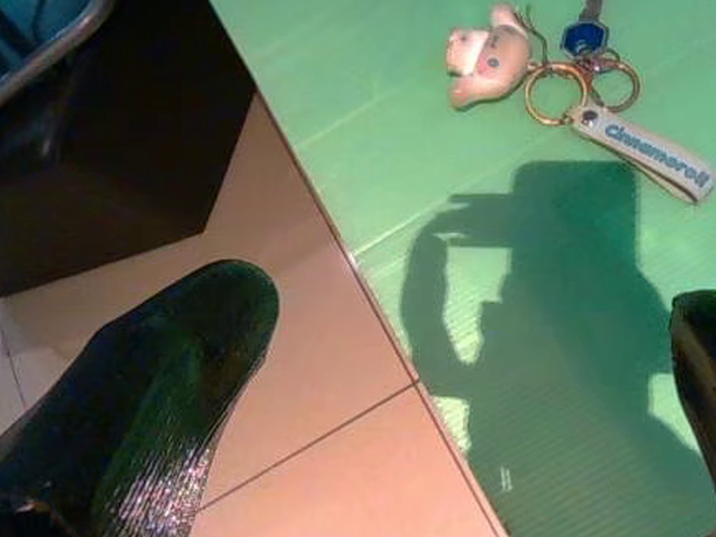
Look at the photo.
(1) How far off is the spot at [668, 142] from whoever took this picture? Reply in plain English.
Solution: Roughly 25.1 cm from the viewpoint.
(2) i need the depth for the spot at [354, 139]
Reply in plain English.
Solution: Approximately 30.2 cm.
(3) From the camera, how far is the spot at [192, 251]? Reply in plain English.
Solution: Roughly 90.6 cm.
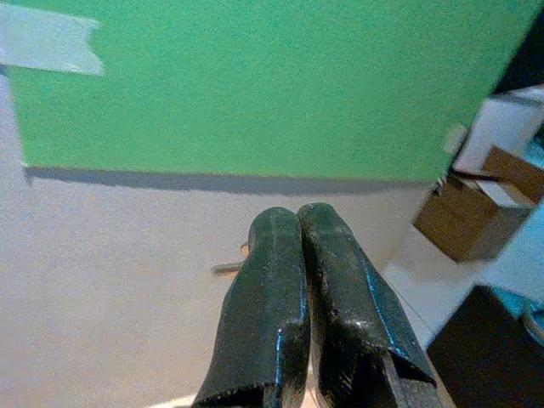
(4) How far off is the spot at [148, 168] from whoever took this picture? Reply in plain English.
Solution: Roughly 36.8 cm from the viewpoint.
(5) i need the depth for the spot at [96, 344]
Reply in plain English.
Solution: Approximately 51.1 cm.
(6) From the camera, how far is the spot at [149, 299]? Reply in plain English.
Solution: Roughly 49.1 cm.
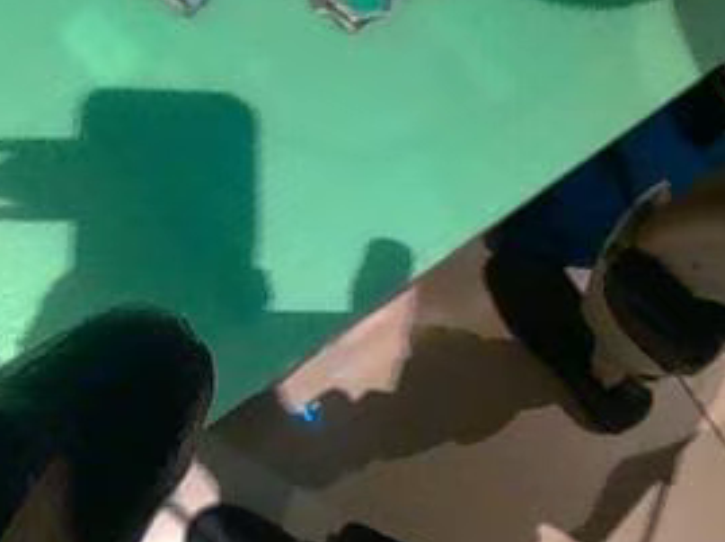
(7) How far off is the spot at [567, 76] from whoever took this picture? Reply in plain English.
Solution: Roughly 36.0 cm from the viewpoint.
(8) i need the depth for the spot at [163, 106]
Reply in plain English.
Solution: Approximately 32.9 cm.
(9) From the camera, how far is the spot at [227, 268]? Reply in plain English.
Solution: Roughly 32.4 cm.
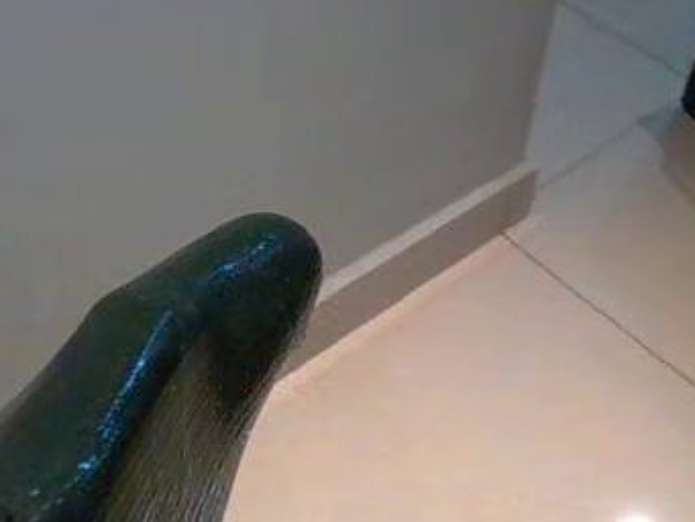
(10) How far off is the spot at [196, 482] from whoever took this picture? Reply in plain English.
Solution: Roughly 8.0 cm from the viewpoint.
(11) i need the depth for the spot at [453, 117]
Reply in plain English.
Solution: Approximately 86.7 cm.
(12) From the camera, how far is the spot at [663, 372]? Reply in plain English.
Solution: Roughly 89.7 cm.
